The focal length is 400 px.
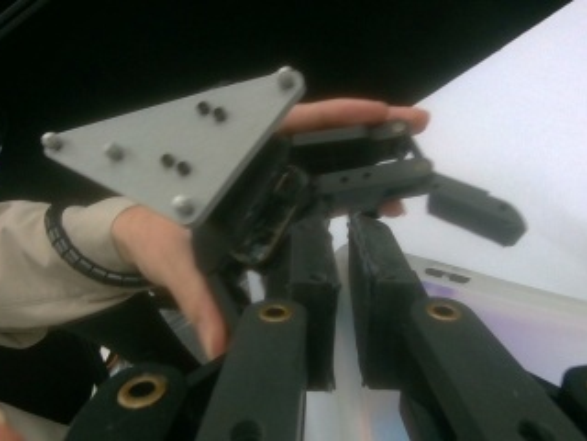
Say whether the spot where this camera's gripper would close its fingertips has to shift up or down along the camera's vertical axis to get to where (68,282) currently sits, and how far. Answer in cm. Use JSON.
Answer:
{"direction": "down", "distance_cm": 3.5}

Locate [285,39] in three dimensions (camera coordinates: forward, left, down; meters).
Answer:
(0.833, 0.017, -0.378)

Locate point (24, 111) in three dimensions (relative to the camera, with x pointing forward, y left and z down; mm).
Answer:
(778, 519, -211)

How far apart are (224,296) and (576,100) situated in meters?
0.353

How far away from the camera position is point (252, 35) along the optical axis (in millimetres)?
814

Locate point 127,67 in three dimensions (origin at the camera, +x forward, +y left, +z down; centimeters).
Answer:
(78.9, 32.6, -30.2)

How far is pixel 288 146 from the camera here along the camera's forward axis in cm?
18.6

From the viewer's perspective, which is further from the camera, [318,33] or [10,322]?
[318,33]

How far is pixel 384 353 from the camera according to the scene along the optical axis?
7.8 centimetres

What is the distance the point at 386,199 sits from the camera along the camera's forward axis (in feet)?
0.586

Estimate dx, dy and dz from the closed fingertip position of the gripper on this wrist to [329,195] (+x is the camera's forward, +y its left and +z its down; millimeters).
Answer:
(63, -4, -18)

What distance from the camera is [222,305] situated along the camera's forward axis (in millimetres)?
169

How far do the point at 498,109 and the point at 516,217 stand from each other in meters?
0.278

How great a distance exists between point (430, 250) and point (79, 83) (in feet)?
2.494

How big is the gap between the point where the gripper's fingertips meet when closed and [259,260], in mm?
63

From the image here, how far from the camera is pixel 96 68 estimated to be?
2.550 feet

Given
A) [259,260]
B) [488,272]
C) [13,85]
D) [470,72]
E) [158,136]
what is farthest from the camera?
[13,85]

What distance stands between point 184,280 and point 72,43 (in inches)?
29.61

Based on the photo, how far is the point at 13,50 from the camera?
2.379 feet

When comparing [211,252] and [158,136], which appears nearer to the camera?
[158,136]

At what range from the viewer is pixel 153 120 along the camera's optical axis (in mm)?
144

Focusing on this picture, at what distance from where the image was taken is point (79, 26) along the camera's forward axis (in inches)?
28.91

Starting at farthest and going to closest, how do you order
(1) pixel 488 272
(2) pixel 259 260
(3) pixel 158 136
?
(1) pixel 488 272 > (2) pixel 259 260 > (3) pixel 158 136

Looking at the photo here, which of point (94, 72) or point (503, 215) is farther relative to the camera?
point (94, 72)

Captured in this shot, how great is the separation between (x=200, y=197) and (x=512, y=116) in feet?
1.132

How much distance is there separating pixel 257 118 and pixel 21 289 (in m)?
0.242

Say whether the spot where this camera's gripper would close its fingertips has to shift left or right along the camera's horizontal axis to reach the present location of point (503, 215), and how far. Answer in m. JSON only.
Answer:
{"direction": "right", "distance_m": 0.072}
